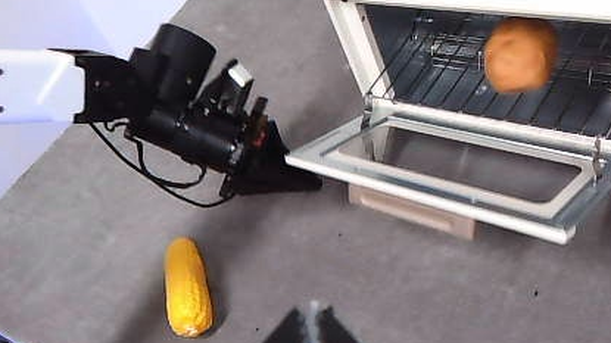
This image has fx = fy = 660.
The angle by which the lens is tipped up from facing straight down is 47 deg.
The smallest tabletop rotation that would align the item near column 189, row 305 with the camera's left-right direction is 81 deg.
